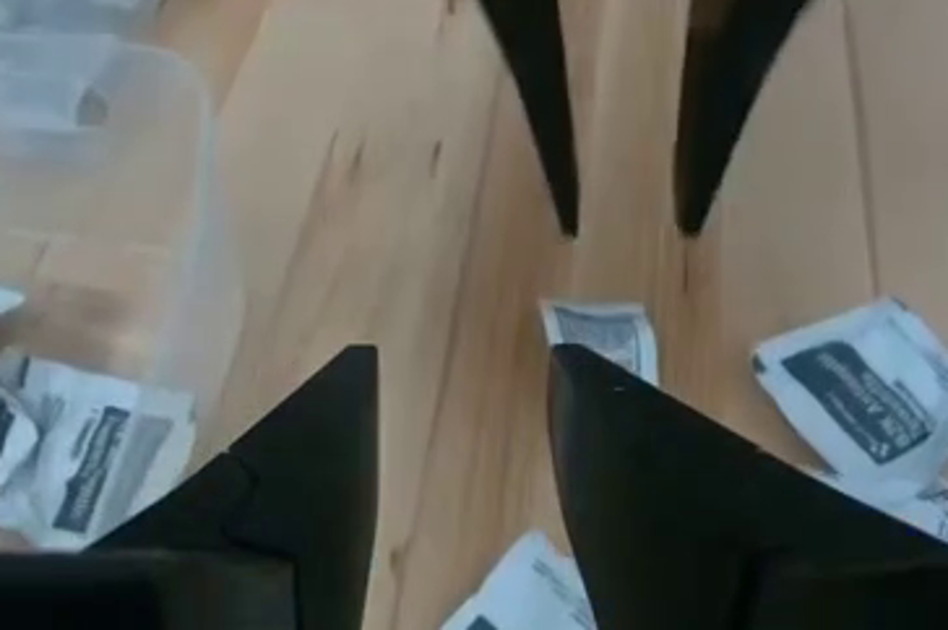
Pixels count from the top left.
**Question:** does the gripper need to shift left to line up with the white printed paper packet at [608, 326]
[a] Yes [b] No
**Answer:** [b]

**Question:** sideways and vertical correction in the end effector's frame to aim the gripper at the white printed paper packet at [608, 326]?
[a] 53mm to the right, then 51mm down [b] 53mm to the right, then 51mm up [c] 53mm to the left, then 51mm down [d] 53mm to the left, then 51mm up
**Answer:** [a]

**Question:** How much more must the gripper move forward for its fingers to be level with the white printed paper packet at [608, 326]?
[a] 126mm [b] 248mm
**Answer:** [a]

